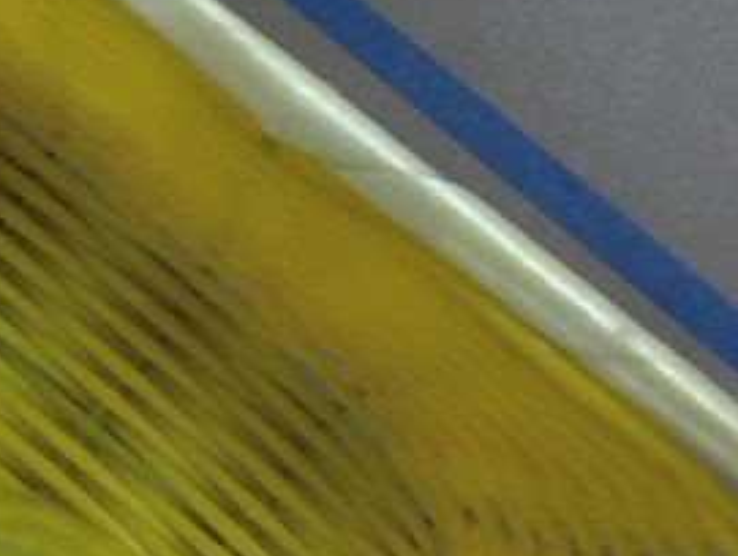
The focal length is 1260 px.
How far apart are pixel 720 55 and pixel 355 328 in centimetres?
10.7

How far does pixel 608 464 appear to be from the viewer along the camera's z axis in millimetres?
189

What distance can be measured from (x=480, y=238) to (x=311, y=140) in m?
0.03

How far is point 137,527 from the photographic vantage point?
22.2cm

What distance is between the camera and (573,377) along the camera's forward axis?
7.00 inches

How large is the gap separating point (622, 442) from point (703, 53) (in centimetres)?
10.9

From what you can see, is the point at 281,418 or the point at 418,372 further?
the point at 281,418

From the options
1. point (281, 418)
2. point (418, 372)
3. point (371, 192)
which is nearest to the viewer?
point (371, 192)

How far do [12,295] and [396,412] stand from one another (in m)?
0.07

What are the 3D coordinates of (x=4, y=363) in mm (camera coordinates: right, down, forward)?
(-65, 15, 219)

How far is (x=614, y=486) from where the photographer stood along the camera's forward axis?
0.632ft

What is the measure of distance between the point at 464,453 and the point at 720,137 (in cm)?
9.3

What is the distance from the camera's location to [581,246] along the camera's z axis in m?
0.25

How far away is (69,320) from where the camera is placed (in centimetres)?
22.3

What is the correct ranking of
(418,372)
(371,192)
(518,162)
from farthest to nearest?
(518,162) → (418,372) → (371,192)

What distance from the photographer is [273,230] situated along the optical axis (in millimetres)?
194

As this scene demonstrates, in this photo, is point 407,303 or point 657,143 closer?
point 407,303

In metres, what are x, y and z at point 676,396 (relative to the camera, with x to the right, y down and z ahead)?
(0.041, 0.016, 0.176)

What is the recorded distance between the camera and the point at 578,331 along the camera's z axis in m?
0.17

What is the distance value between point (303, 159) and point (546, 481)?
0.07 meters

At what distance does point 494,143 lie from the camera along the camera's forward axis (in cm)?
25.1

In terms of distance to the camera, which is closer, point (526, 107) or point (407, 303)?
point (407, 303)

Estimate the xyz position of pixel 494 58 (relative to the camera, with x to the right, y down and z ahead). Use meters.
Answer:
(0.025, -0.044, 0.253)
